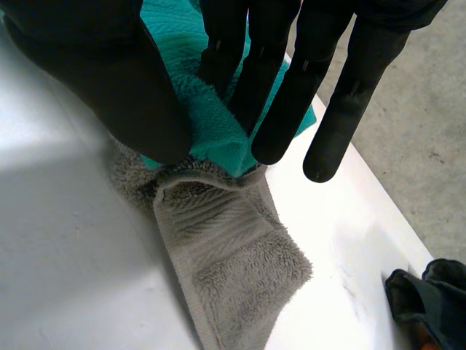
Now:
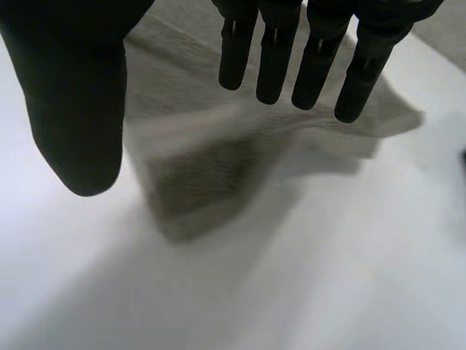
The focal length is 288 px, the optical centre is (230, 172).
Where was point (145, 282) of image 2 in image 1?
out of view
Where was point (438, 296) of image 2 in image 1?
out of view
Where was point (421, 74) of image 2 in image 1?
[359, 176]
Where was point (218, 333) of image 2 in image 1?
out of view
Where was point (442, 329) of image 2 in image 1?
out of view
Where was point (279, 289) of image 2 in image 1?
out of view
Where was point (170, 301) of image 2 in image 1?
out of view
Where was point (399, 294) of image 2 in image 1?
out of view
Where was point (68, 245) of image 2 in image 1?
out of view
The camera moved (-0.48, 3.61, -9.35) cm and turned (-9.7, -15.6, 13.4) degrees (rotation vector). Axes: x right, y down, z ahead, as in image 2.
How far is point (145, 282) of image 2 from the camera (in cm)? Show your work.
Match in image 1: out of view, so can't triangulate
Depth ≈ 17.4 cm
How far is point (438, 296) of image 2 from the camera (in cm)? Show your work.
Match in image 1: out of view, so can't triangulate
Depth ≈ 24.1 cm
